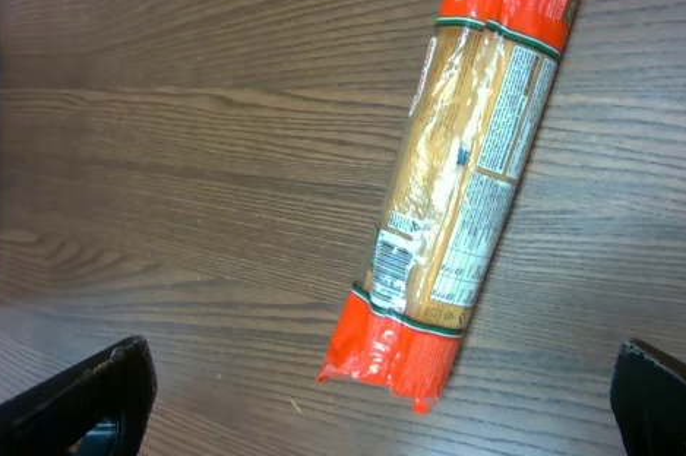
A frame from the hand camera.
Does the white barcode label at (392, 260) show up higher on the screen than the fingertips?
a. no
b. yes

b

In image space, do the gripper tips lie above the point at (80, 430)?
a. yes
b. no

a

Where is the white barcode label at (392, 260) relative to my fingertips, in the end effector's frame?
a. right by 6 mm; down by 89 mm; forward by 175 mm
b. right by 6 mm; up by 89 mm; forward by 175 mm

a

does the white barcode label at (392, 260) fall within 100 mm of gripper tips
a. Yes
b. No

b

